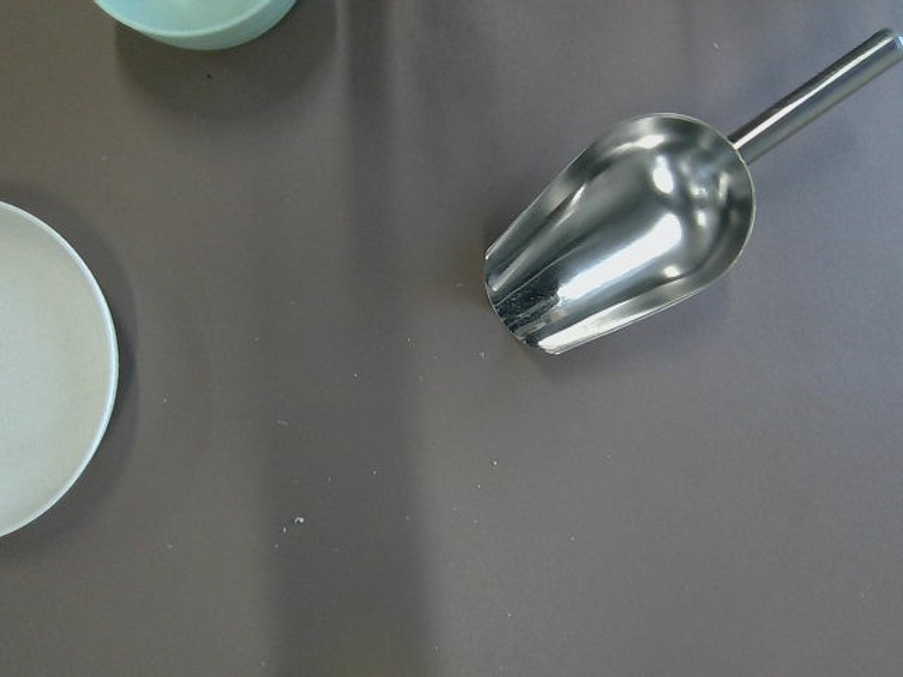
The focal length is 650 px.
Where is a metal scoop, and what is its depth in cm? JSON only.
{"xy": [644, 219], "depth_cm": 35.3}
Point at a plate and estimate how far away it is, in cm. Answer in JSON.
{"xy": [58, 334], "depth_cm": 39.0}
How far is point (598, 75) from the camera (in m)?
0.384
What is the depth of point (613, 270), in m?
0.356
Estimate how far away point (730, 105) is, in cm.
37.9
